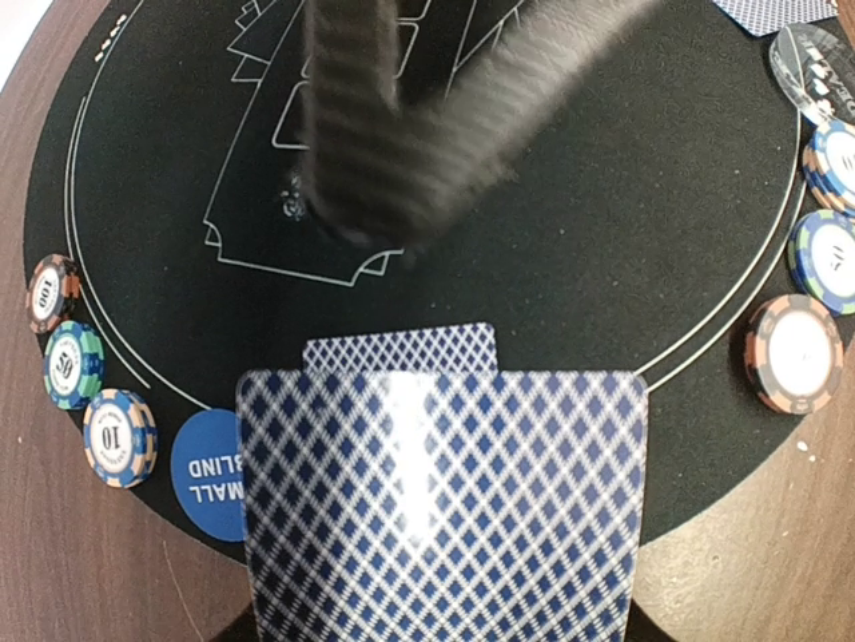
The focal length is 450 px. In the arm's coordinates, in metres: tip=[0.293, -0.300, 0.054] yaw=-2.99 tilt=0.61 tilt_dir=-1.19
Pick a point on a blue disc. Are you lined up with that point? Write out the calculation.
Blue disc: at (206, 458)
Where the gripper would land if lowered vertically: (443, 567)
Offset right in the picture ≈ -0.093 m
Offset up in the picture ≈ 0.016 m
Picture right, in the arm's axes = (cos(yaw), sin(yaw)) = (cos(-2.99), sin(-2.99)) = (-0.989, -0.151)
Picture up, in the arm's axes = (-sin(yaw), cos(yaw)) = (0.151, -0.989)
Move = offset right * picture right + offset up * picture up = -0.093 * (-0.989, -0.151) + 0.016 * (0.151, -0.989) = (0.094, -0.002) m
Target = tip + move = (0.293, -0.300) + (0.094, -0.002) = (0.387, -0.302) m
Distance to move = sqrt(0.094^2 + (-0.002)^2) = 0.094 m
Lined up (within 0.02 m)? 0.094 >= 0.02, so no
